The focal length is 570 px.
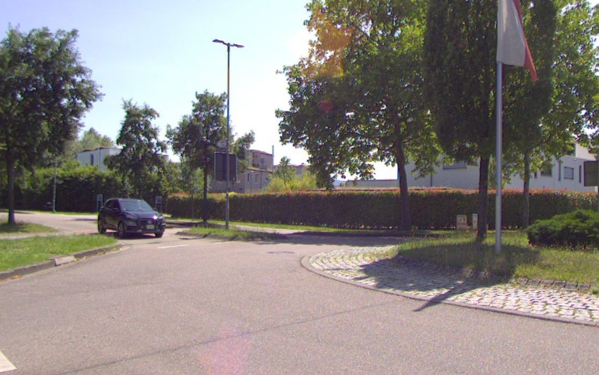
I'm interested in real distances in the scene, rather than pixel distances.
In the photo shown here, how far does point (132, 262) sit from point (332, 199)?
2769 centimetres

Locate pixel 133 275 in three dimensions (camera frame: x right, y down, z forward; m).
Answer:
(-3.02, 1.53, 10.37)

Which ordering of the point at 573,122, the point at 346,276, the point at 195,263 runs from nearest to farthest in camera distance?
the point at 346,276 → the point at 195,263 → the point at 573,122

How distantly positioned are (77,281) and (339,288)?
4.48m

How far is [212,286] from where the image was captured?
8.86m

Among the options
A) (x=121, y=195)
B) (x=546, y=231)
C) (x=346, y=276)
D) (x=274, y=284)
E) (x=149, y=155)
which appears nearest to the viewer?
(x=274, y=284)

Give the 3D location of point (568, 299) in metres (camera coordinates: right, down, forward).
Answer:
(3.52, 1.41, 7.52)

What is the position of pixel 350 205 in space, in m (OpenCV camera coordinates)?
(3.41, 1.15, 38.47)

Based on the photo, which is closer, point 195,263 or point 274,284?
point 274,284

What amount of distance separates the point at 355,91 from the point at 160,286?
17776mm

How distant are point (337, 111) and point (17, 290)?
20.4 metres

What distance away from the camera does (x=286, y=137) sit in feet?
94.1

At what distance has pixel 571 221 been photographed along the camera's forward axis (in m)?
12.3

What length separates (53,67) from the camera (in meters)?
27.9

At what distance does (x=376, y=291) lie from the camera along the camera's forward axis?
8.30m

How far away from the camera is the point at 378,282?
29.3 feet

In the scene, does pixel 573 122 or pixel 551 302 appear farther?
pixel 573 122

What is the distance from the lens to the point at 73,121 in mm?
29481

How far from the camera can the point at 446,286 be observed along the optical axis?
8492 mm

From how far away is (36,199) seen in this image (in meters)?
61.7

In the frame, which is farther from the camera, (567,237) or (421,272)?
(567,237)

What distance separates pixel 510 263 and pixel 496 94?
4.90 metres

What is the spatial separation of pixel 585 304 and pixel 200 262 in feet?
24.3
